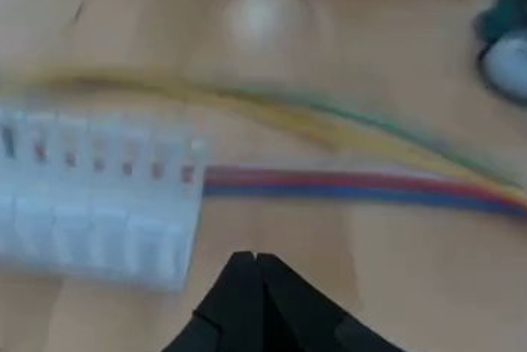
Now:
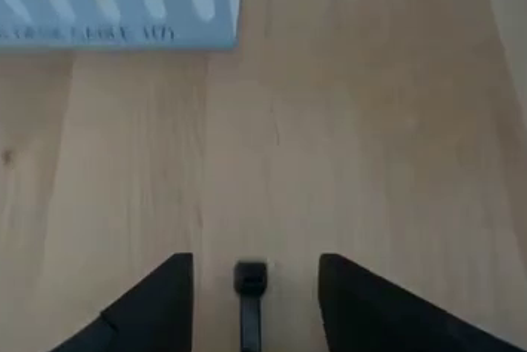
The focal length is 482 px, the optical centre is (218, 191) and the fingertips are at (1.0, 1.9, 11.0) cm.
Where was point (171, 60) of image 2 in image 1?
[135, 294]
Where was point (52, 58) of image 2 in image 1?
[45, 279]
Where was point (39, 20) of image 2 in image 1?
[44, 257]
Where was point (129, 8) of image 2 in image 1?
[114, 262]
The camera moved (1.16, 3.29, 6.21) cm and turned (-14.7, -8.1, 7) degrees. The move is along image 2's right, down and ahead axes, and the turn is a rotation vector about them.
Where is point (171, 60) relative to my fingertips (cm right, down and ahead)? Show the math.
Match in image 1: (135, 294)
Lens distortion: small
Without the rotation = (135, 294) rotated by (14.7, 8.1, -7) degrees = (210, 173)
Disparity in y = 173 - 60 = 113 px
Pixels from centre = 173 - 191 = -18 px
Depth = (focal length * move down - pixels from centre * move ahead) / disparity = (482 * 3.29 - (-18) * 6.21) / 113 = (1585.78 - (-111.78)) / 113 = 1697.56 / 113 = 15.0 cm
Right of the camera = (x - centre x) * depth / focal length = (171 - 218) * 15.0 / 482 = -1.5 cm
Down from the camera = (y - centre y) * depth / focal length = (60 - 191) * 15.0 / 482 = -4.1 cm
Offset = (right, down, depth) - fingertips = (-1.5, -4.1, 15.0) - (1.0, 1.9, 11.0) = (-2.5, -6.0, 4.0) cm
Between the fingers? no
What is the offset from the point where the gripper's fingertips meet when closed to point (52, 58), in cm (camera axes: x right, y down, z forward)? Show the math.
Match in image 1: (45, 279)
Lens distortion: small
Without the rotation = (45, 279) rotated by (14.7, 8.1, -7) degrees = (125, 169)
Disparity in y = 169 - 58 = 111 px
Pixels from centre = 169 - 191 = -22 px
Depth = (focal length * move down - pixels from centre * move ahead) / disparity = (482 * 3.29 - (-22) * 6.21) / 111 = (1585.78 - (-136.62)) / 111 = 1722.4 / 111 = 15.5 cm
Right of the camera = (x - centre x) * depth / focal length = (52 - 218) * 15.5 / 482 = -5.3 cm
Down from the camera = (y - centre y) * depth / focal length = (58 - 191) * 15.5 / 482 = -4.3 cm
Offset = (right, down, depth) - fingertips = (-5.3, -4.3, 15.5) - (1.0, 1.9, 11.0) = (-6.3, -6.2, 4.5) cm
Between the fingers? no
